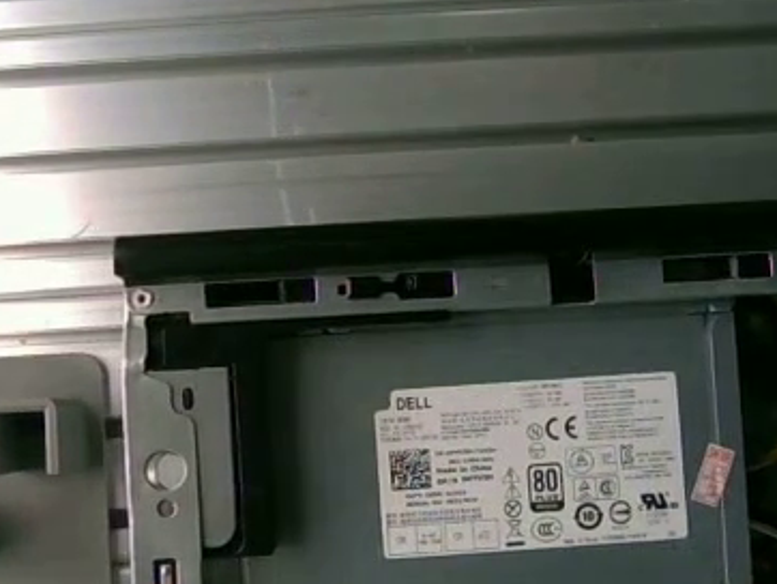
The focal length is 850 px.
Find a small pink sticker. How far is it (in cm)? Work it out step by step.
Pixel: (717, 464)
Edges: (704, 504), (723, 447)
Size in the image = √((723 − 704)² + (504 − 447)²) = 60 px
True size ≈ 1.5 cm
Depth = focal length × true size ÷ size in the image = 850 × 1.5 ÷ 60 = 21.2 cm
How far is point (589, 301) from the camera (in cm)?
20.8
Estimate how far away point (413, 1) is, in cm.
37.5
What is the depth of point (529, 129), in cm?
37.3
